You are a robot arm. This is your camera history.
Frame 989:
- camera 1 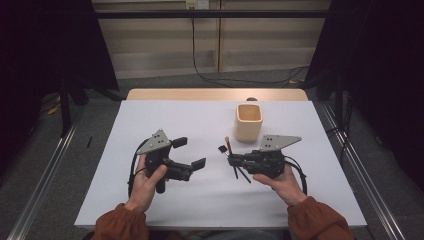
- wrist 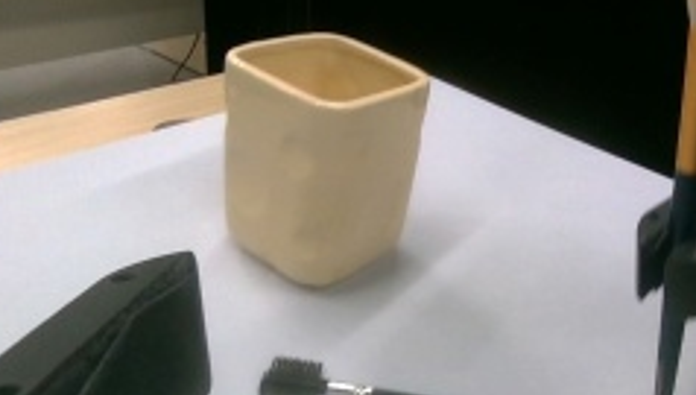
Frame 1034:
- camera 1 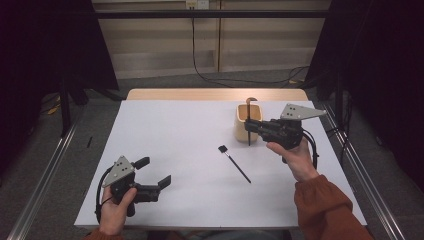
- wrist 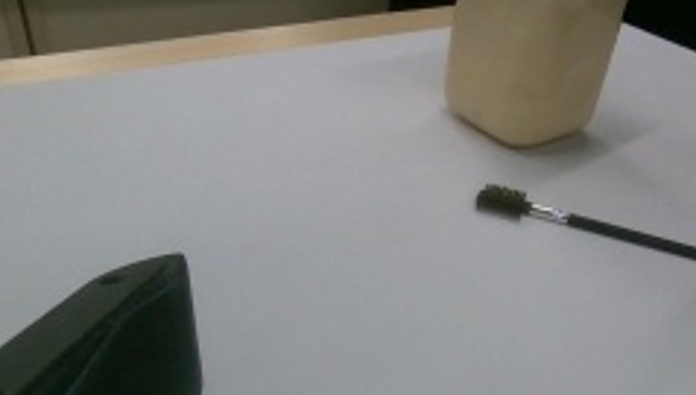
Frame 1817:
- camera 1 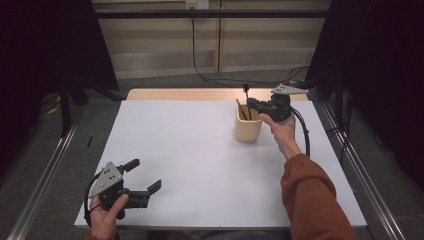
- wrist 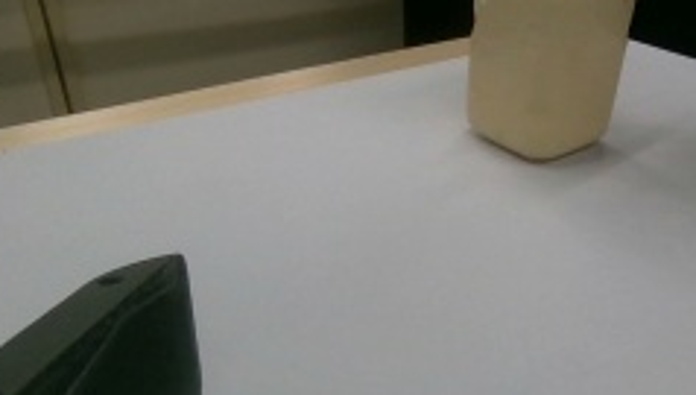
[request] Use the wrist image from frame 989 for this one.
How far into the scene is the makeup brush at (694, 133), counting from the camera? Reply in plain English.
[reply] Around 14.0 centimeters.
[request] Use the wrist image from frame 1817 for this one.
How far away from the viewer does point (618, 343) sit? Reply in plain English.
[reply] Close to 25.7 centimeters.
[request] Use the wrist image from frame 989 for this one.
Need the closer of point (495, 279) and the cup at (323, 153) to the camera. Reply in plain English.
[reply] The closer one is the cup at (323, 153).
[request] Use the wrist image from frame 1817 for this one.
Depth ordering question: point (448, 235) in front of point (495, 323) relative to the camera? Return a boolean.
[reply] False
